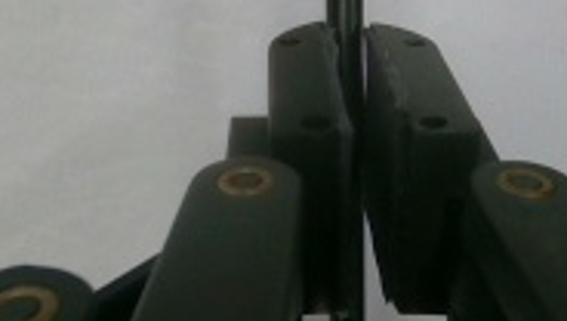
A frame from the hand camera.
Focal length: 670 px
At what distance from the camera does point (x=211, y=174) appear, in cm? Close to 8.2 cm.
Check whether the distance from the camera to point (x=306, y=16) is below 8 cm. No
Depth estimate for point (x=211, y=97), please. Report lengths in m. I'd estimate 0.137 m.
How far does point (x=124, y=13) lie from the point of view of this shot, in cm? 13.8 cm, roughly.
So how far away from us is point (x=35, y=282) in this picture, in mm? It's roughly 68 mm from the lens.
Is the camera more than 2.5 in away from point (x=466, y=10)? Yes
